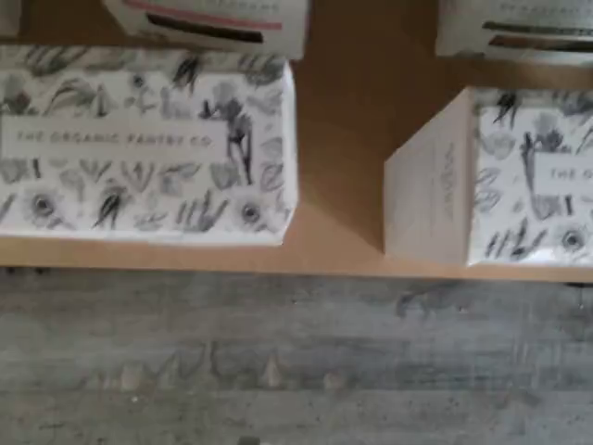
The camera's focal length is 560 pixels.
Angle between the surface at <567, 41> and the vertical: 0°
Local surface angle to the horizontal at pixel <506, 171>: 2°
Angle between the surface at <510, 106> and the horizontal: 22°
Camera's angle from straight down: 2°
